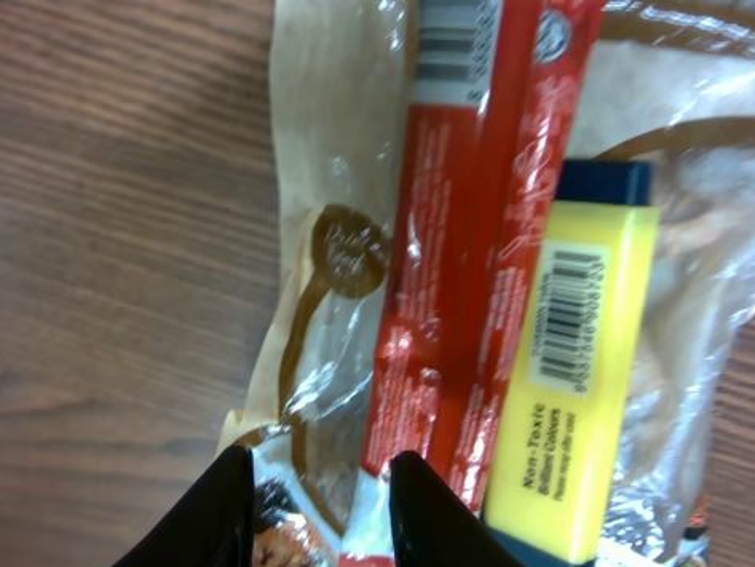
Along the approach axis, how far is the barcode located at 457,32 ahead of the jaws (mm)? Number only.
26
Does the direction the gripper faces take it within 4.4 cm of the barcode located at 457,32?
no
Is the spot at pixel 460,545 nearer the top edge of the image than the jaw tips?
no
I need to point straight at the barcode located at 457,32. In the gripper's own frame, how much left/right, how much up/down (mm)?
22 right, 74 up
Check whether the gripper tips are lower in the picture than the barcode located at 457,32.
yes
